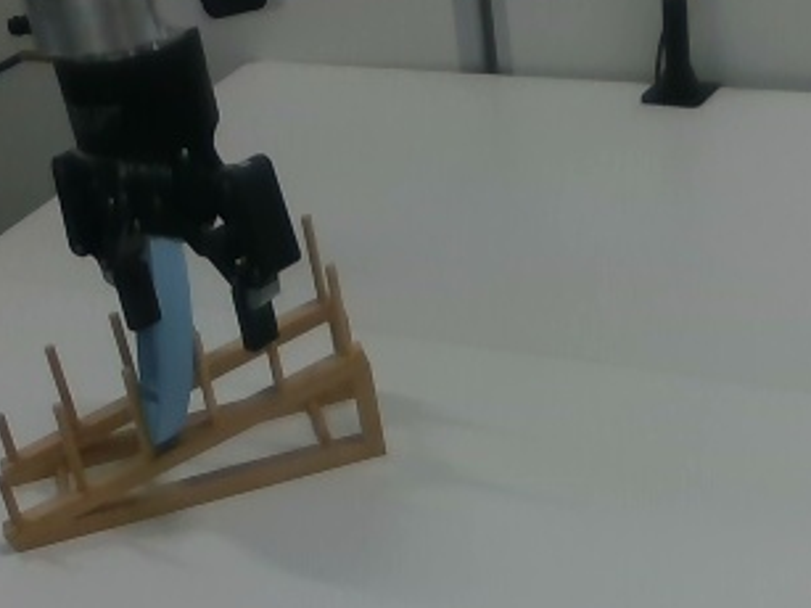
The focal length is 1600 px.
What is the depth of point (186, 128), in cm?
80.7
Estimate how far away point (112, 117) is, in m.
0.795
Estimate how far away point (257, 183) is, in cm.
80.8
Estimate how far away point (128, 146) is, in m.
0.801
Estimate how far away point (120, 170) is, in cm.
84.7
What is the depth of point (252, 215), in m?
0.805
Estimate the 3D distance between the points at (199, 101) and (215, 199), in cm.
5.3
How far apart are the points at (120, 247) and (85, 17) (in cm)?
14.6
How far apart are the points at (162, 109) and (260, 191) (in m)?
0.062
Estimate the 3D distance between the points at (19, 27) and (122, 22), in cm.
6.7
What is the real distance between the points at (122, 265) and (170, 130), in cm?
11.6
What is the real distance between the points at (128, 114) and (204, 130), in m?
0.042
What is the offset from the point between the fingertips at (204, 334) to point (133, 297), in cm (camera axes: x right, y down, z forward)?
-4.2, -2.1, 1.3
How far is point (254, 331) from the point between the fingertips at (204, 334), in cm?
5.1
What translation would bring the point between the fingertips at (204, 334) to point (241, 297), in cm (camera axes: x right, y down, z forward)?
2.7, -1.6, -5.1
